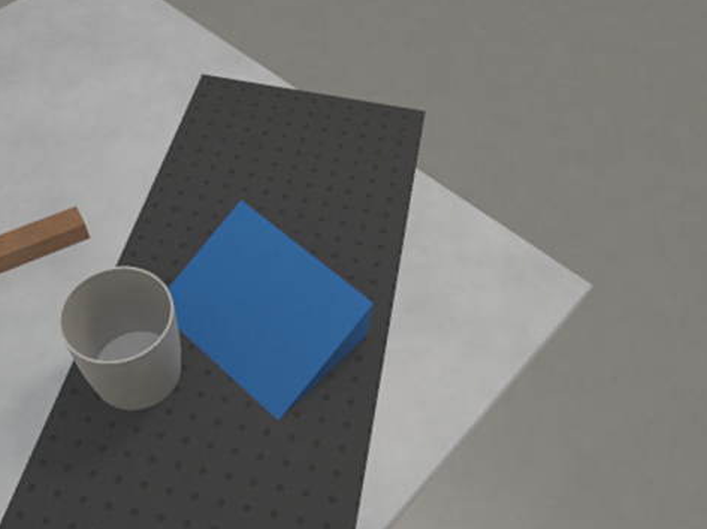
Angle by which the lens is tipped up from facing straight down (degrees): 35
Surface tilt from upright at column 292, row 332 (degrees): 65
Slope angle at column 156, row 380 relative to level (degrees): 87
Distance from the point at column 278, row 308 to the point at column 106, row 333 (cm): 14
